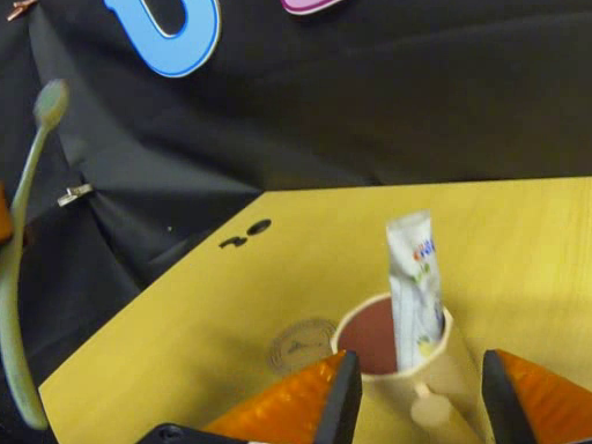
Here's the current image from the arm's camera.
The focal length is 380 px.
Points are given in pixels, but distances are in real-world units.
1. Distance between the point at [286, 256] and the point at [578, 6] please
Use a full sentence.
The distance from the point at [286, 256] to the point at [578, 6] is 53.6 centimetres.
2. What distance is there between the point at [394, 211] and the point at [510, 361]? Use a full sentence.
Going straight from the point at [394, 211] to the point at [510, 361] covers 43.9 centimetres.
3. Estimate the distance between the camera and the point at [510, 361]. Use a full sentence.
The estimated depth of the point at [510, 361] from the camera is 11.2 centimetres.
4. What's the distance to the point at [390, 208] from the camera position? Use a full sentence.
From the viewpoint of this photo, the point at [390, 208] is 54.8 centimetres away.
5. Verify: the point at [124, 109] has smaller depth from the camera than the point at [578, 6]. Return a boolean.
false
